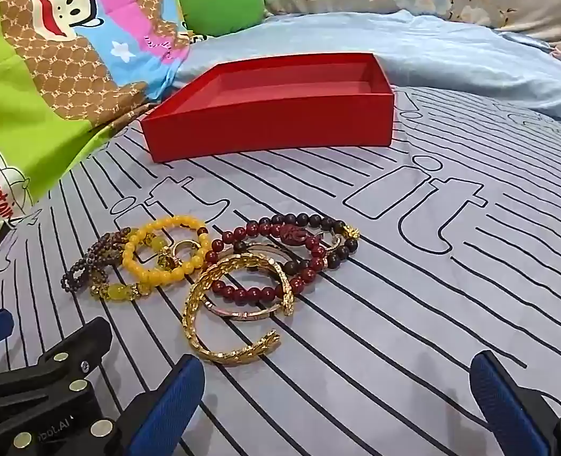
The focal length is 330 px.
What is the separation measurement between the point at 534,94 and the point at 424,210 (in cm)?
47.4

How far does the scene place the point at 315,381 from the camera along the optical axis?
0.428 feet

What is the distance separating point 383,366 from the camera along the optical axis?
0.130m

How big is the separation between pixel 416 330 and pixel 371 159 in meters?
0.165

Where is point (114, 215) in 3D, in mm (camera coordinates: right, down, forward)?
(-145, -14, 263)

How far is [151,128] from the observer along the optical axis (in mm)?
299

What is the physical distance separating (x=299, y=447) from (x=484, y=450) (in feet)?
0.247

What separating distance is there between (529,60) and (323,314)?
0.903 m

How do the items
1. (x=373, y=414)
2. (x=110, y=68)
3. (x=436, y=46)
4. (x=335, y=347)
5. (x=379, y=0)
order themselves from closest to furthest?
(x=373, y=414)
(x=335, y=347)
(x=110, y=68)
(x=436, y=46)
(x=379, y=0)

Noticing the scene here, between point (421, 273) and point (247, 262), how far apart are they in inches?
3.81

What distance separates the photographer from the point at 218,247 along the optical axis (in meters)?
0.196

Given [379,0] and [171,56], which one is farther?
[379,0]

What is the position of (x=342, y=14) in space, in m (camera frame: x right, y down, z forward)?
(0.192, -0.813, 1.040)

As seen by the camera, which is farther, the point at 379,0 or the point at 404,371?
the point at 379,0

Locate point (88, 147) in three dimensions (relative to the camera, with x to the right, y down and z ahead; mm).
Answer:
(-302, -130, 443)

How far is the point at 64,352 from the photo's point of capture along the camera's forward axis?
4.20 inches

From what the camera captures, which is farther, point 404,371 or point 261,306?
point 261,306

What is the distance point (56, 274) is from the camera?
0.717ft

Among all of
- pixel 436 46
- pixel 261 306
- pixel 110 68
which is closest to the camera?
pixel 261 306

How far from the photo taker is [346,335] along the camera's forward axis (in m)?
0.146

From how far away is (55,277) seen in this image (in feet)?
0.707

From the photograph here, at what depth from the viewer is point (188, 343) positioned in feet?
0.513

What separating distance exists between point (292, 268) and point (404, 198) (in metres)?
0.098
